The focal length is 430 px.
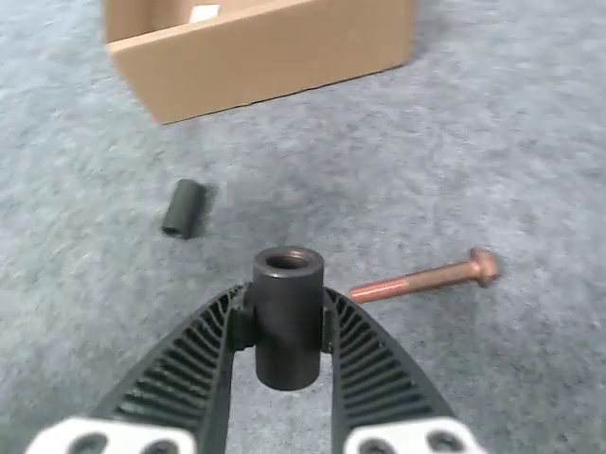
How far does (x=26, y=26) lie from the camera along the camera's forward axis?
39.1cm

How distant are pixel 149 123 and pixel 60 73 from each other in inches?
4.32

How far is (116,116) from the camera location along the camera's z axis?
0.319 m

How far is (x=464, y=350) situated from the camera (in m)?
0.211

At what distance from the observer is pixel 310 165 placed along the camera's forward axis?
0.900 ft

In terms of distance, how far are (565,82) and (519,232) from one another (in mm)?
117

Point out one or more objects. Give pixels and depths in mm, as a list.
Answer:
- black tubular sleeve [286, 317]: 100 mm

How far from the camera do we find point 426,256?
0.236 metres

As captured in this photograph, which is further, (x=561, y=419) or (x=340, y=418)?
(x=561, y=419)

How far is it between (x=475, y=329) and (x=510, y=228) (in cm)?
6.2

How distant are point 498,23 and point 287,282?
30.2 cm

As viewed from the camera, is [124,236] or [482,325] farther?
[124,236]

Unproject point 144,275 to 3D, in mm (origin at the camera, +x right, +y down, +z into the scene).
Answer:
(-100, 29, 254)

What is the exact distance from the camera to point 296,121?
0.962ft

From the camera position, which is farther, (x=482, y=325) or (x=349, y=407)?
(x=482, y=325)

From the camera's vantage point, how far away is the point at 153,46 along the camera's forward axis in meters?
0.254

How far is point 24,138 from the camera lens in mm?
322

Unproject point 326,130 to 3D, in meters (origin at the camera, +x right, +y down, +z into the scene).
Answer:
(0.010, -0.065, 0.287)
